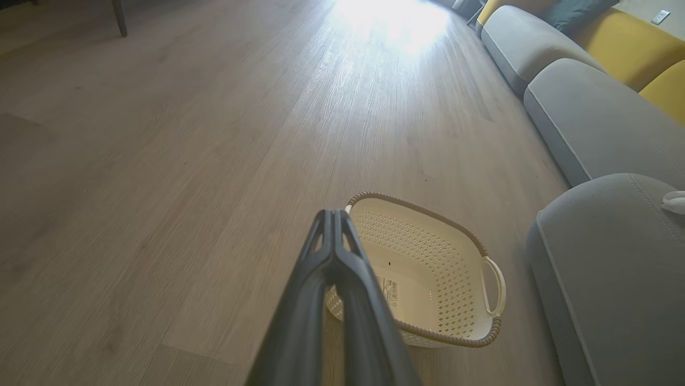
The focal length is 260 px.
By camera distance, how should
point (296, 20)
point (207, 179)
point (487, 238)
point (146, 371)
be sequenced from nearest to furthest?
point (146, 371)
point (207, 179)
point (487, 238)
point (296, 20)

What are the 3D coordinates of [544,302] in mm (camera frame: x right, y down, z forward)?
(495, 282, 611)

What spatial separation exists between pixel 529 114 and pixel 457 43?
3.026 ft

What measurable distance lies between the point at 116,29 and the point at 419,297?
1266mm

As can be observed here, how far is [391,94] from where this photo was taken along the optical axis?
1.156 m

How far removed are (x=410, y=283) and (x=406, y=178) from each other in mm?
346

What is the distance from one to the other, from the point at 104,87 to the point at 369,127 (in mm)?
791

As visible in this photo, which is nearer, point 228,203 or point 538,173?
point 228,203

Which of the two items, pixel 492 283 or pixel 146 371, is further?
pixel 492 283

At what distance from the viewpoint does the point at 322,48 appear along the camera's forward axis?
1.238 meters

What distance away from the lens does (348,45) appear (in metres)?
1.351

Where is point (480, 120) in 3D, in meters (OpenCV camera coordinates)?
(0.686, -0.313, 1.262)

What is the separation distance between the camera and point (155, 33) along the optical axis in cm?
92.0

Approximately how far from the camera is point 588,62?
145.5 cm

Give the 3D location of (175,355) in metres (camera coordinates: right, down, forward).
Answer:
(-0.249, 0.259, 0.387)

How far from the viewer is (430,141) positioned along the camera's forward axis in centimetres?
100.2

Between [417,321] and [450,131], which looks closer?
[417,321]

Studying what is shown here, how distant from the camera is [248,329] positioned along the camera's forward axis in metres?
0.440

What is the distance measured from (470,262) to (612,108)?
3.505 ft

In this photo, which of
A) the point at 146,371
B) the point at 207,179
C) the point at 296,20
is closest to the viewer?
the point at 146,371

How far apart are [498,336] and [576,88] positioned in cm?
127.3

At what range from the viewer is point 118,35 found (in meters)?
0.849

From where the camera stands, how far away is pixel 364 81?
3.785 feet
